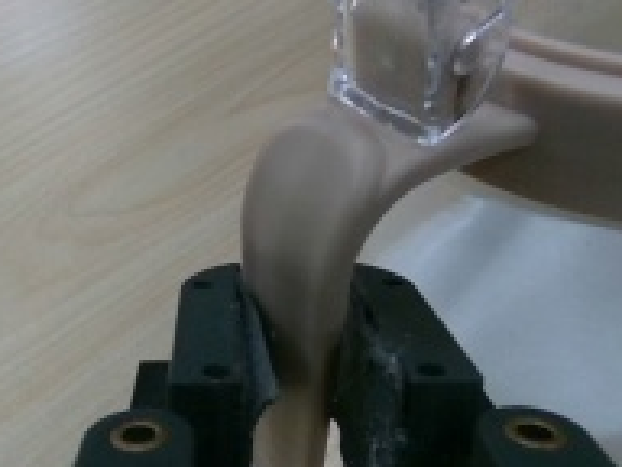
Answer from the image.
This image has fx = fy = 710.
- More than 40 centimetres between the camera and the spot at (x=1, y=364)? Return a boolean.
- false
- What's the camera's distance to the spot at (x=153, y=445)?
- 6.5 centimetres
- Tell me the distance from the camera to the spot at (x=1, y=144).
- 24.0 centimetres
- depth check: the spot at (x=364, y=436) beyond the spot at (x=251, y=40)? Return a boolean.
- false
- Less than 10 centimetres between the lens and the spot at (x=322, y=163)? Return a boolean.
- true
